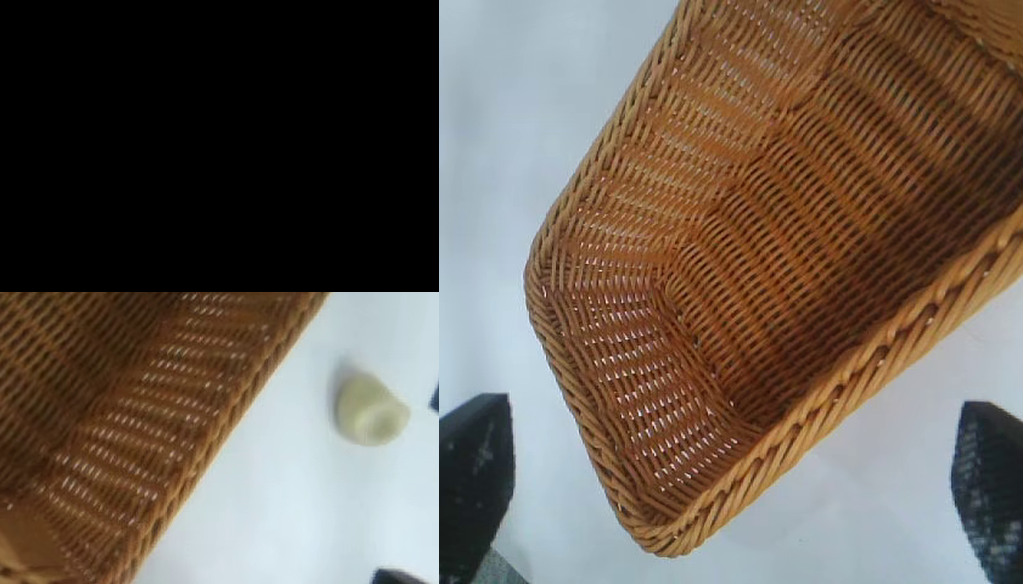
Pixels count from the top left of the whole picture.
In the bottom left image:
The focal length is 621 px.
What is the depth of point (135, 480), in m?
0.299
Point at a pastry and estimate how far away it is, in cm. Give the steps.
Position in the image: (369, 410)
Endpoints: (342, 390), (394, 438)
Apparent span = √((394 - 342)² + (438 - 390)²) = 71 px
Physical span ≈ 5.8 cm
Depth = focal length · physical span / apparent span = 621 · 5.8 / 71 = 50.7 cm
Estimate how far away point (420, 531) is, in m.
0.606
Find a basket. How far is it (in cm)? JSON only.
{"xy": [160, 514], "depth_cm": 27.9}
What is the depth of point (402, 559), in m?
0.594
